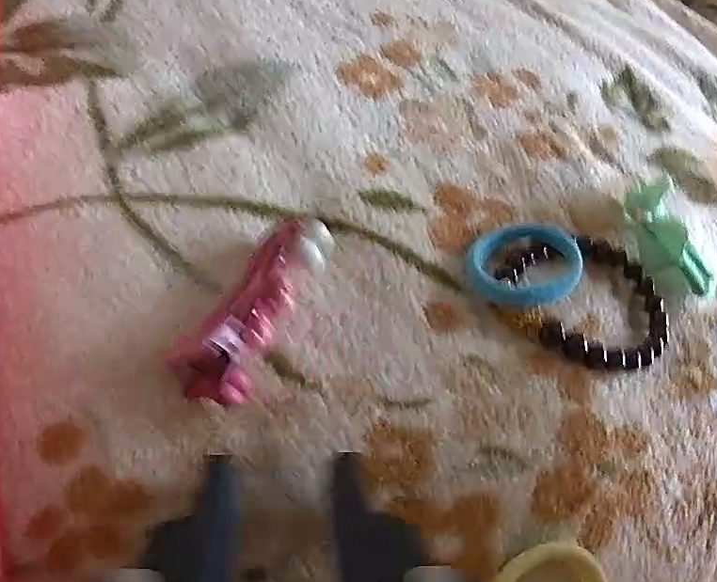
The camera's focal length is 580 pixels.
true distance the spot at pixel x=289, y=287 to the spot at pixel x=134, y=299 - 43mm
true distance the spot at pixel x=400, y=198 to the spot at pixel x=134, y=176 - 89mm
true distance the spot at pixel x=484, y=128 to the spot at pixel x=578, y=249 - 70mm
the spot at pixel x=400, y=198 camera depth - 200mm
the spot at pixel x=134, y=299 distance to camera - 153mm
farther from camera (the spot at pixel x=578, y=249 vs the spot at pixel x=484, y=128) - The spot at pixel x=484, y=128
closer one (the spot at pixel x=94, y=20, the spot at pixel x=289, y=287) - The spot at pixel x=289, y=287
